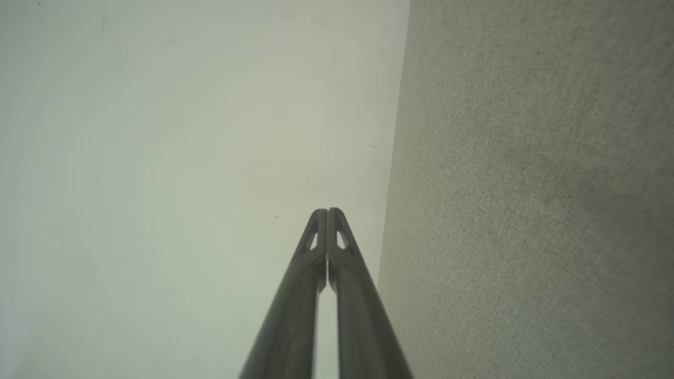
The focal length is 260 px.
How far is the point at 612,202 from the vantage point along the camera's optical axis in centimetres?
11.1

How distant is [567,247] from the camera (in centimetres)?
13.2

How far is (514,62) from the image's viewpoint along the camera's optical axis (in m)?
0.161

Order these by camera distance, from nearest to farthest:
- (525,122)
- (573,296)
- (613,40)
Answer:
(613,40) < (573,296) < (525,122)

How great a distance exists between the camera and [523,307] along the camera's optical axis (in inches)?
6.36

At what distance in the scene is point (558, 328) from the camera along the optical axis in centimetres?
13.8

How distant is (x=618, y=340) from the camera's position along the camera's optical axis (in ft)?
0.357

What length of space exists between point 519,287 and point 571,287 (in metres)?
0.035

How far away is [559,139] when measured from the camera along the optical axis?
0.440 feet

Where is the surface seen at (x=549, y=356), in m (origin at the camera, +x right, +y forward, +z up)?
(0.124, 0.144, -0.087)

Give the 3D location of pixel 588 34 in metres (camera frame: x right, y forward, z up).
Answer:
(0.121, 0.116, 0.084)

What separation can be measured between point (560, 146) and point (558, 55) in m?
0.049

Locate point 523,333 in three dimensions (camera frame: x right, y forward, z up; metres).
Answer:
(0.121, 0.162, -0.081)

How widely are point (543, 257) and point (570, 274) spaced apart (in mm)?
17

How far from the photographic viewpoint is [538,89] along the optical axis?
5.70 inches

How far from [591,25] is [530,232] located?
4.32 inches

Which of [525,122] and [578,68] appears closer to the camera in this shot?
[578,68]

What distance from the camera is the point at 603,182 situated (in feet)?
0.374

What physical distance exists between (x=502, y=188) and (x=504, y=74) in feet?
0.251

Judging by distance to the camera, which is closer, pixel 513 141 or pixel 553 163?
pixel 553 163

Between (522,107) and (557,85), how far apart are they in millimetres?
24

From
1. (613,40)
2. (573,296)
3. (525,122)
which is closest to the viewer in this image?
(613,40)

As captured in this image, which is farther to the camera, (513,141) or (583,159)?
(513,141)
